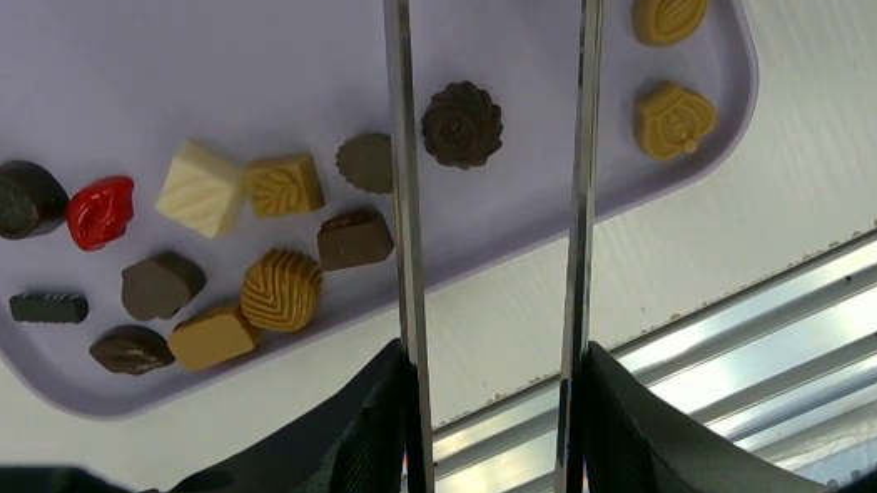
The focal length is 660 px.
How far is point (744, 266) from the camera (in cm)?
25.5
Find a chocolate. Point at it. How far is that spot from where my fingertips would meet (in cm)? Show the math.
Where the fingertips would meet: pixel (492, 365), depth ≈ 14.9 cm
Chocolate: pixel (463, 121), depth ≈ 21.6 cm
Ahead = object depth − fingertip depth = 21.6 − 14.9 = 6.7 cm
Right of the fingertips ≈ -1.1 cm
Down from the fingertips ≈ -7.2 cm
Distance = √(ahead² + right² + down²) = √(6.7² + (-1.1)² + (-7.2)²) = 9.9 cm
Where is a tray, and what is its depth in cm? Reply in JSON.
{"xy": [151, 14], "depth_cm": 22.0}
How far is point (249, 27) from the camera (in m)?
0.22
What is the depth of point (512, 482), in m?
0.30
